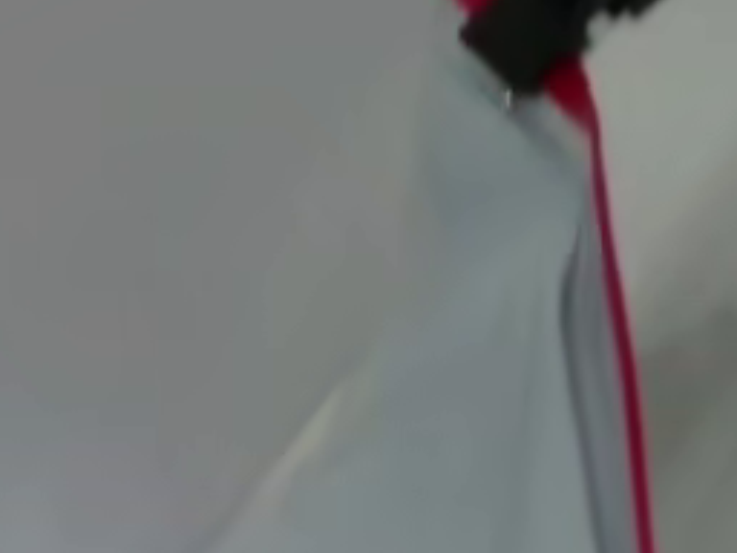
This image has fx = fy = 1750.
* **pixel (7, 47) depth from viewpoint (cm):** 49.7
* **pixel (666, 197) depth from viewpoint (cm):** 49.5
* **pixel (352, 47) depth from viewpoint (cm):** 59.3
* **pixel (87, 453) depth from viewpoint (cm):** 48.9
